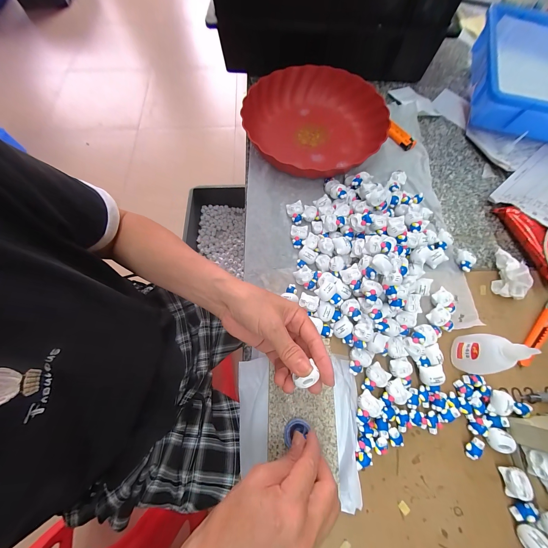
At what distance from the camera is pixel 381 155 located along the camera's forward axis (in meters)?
0.432

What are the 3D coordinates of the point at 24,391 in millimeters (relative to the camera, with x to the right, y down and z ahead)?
(-184, 87, 175)

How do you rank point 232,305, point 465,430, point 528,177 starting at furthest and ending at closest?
point 528,177 > point 465,430 > point 232,305

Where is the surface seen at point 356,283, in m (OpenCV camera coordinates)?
(0.106, 0.013, 0.304)

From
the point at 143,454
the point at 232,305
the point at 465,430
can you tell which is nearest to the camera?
the point at 232,305

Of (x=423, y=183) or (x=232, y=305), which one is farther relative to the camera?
(x=423, y=183)

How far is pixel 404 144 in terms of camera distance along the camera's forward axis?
43.6 cm

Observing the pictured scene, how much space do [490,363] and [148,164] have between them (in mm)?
1964

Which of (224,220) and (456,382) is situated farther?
(224,220)

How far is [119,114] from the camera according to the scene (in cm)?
151.7

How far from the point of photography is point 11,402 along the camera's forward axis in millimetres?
167

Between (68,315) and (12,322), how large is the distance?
0.038 meters

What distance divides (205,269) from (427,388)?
0.296 m

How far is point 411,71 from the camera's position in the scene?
485 mm

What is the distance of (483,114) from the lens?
1.296 feet

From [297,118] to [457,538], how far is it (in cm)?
62.8

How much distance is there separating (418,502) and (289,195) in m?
0.420

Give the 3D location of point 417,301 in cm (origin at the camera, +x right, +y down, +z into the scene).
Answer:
(18.9, 3.6, 31.3)

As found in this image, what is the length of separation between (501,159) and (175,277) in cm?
56.1

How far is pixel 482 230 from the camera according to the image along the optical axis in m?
0.375

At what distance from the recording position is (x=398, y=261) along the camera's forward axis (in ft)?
0.960

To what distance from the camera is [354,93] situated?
452mm

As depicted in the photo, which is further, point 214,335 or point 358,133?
point 214,335
